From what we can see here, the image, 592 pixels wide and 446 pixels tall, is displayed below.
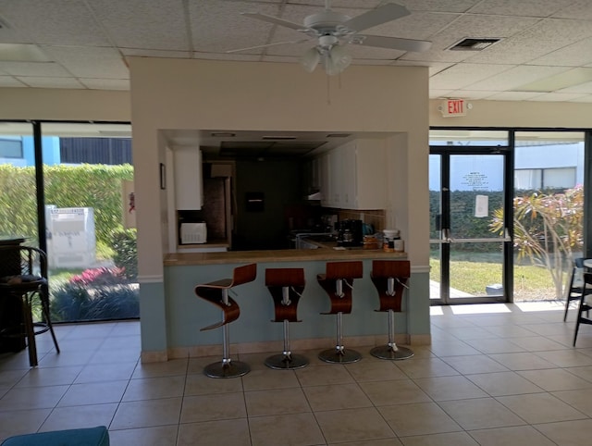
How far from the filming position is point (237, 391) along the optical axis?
369cm

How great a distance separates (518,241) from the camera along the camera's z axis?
6.52m

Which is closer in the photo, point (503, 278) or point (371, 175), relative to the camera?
point (371, 175)

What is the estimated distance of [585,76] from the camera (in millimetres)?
5098

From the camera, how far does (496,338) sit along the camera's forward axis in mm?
4980

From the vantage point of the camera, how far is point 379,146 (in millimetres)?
5129

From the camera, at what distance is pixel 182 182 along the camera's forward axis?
17.7 feet

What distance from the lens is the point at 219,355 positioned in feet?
14.9

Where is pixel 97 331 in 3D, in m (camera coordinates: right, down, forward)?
(-2.26, 1.24, 5.40)

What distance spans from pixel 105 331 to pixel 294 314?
2503 millimetres

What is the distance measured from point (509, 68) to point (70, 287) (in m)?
5.54

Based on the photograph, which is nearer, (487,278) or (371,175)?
(371,175)

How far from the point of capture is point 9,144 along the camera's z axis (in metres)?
5.52

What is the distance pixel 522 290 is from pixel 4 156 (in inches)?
270

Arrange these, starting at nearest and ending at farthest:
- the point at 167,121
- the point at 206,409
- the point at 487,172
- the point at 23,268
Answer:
the point at 206,409 → the point at 167,121 → the point at 23,268 → the point at 487,172

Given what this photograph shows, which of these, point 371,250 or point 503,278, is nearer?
point 371,250

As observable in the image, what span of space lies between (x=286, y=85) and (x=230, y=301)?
206 centimetres

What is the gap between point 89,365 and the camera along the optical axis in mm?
4312

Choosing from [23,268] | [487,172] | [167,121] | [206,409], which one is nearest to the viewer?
[206,409]

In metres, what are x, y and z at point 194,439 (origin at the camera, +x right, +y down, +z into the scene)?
(-0.64, 1.36, 2.97)

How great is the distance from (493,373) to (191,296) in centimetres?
278

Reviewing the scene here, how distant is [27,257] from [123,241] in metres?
1.08

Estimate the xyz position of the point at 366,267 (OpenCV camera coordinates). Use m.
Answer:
(0.71, 0.45, 4.76)
